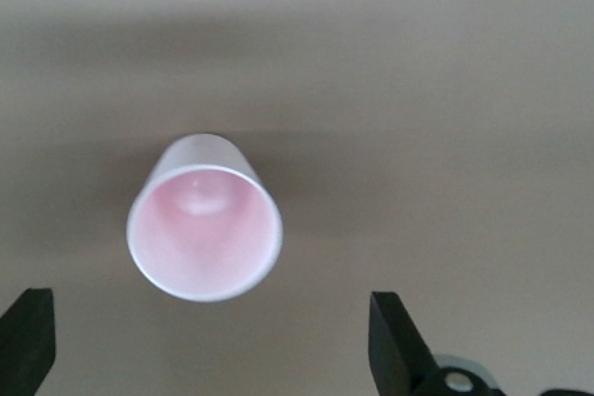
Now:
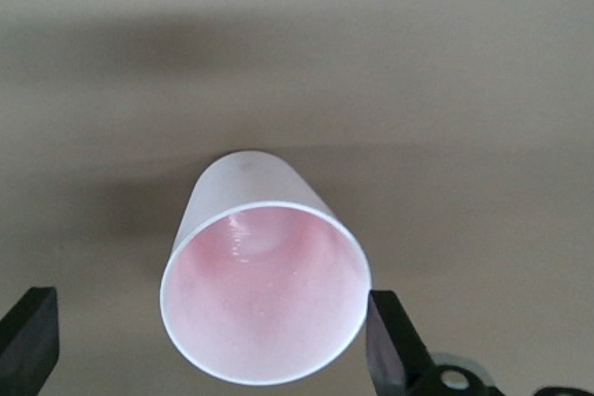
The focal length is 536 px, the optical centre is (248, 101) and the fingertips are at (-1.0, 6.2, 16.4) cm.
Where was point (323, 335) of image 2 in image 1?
[250, 268]
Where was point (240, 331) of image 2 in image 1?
[190, 266]
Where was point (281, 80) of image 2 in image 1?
[234, 77]
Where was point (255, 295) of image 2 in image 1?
[204, 242]
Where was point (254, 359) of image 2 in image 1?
[199, 284]
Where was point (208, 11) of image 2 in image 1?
[180, 14]
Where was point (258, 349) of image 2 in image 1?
[202, 277]
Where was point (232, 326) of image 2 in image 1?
[184, 262]
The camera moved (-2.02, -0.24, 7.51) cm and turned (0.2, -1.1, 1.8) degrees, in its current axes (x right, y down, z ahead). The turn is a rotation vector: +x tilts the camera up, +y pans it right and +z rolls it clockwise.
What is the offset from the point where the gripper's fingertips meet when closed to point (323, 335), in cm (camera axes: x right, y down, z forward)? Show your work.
Same point in image 1: (250, 268)
Lens distortion: small
Corrected for the turn = (250, 268) rotated by (-0.2, 1.1, -1.8) degrees = (266, 270)
Shift in y = 270 - 335 = -65 px
Pixels from centre = 270 - 101 = 169 px
Depth = (focal length * move down - pixels from centre * move ahead) / shift = (536 * (-0.24) - 169 * 7.51) / (-65) = (-128.64 - 1269.19) / (-65) = -1397.83 / (-65) = 21.5 cm
Right of the camera = (x - centre x) * depth / focal length = (323 - 248) * 21.5 / 536 = 3.0 cm
Down from the camera = (y - centre y) * depth / focal length = (335 - 101) * 21.5 / 536 = 9.4 cm
From the fingertips = (right, down, depth) - fingertips = (3.0, 9.4, 21.5) - (-1.0, 6.2, 16.4) = (4.0, 3.2, 5.1) cm
Between the fingers? no
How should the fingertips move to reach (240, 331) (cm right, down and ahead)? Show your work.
Same point in image 1: (190, 266)
Lens distortion: small
Corrected for the turn = (190, 266) rotated by (-0.2, 1.1, -1.8) degrees = (206, 269)
Shift in y = 269 - 331 = -62 px
Pixels from centre = 269 - 101 = 168 px
Depth = (focal length * move down - pixels from centre * move ahead) / shift = (536 * (-0.24) - 168 * 7.51) / (-62) = (-128.64 - 1261.68) / (-62) = -1390.32 / (-62) = 22.4 cm
Right of the camera = (x - centre x) * depth / focal length = (240 - 248) * 22.4 / 536 = -0.3 cm
Down from the camera = (y - centre y) * depth / focal length = (331 - 101) * 22.4 / 536 = 9.6 cm
From the fingertips = (right, down, depth) - fingertips = (-0.3, 9.6, 22.4) - (-1.0, 6.2, 16.4) = (0.7, 3.4, 6.0) cm
Between the fingers? no
